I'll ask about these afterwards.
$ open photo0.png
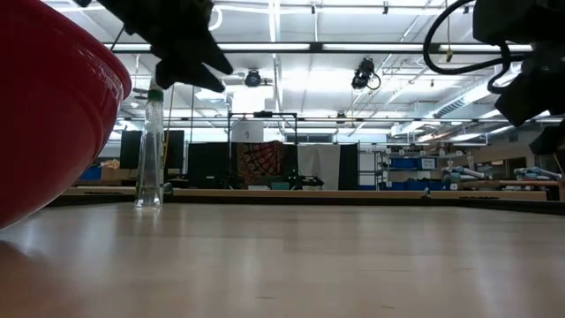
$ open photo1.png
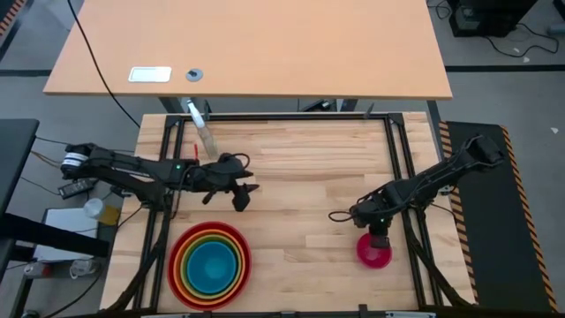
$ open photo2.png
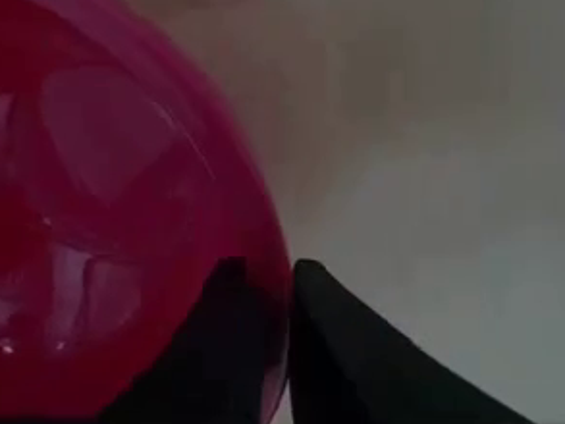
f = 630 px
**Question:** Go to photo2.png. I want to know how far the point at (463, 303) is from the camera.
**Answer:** 0.147 m.

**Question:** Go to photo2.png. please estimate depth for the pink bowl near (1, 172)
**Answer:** 0.135 m.

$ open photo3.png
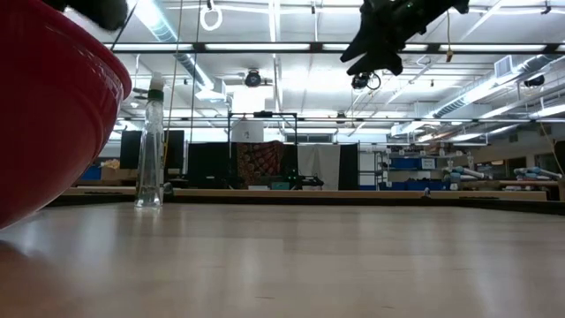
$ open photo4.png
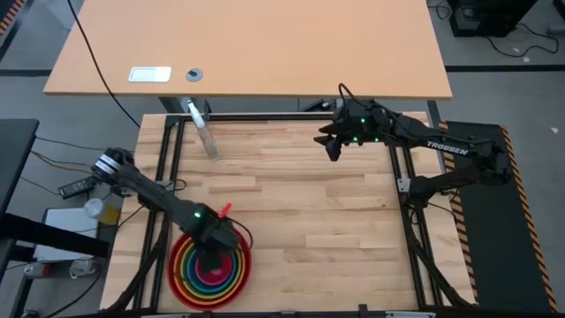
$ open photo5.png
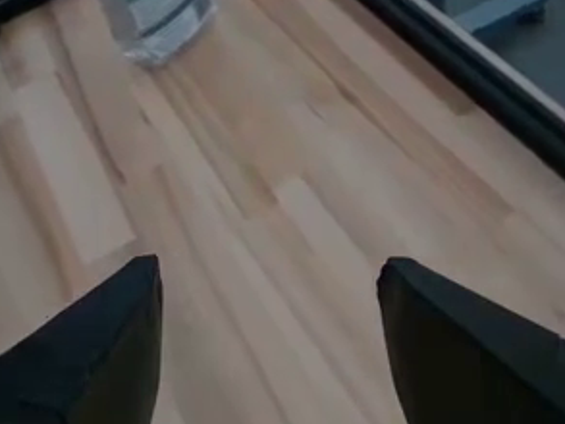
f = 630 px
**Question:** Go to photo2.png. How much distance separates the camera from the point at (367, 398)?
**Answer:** 0.064 m.

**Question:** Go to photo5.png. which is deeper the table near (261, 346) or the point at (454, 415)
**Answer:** The table near (261, 346).

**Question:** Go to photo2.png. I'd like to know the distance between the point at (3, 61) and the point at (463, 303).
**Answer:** 0.112 m.

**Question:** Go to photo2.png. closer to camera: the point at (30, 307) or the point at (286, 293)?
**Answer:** The point at (286, 293).

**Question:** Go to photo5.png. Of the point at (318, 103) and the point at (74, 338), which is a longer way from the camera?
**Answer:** The point at (318, 103).

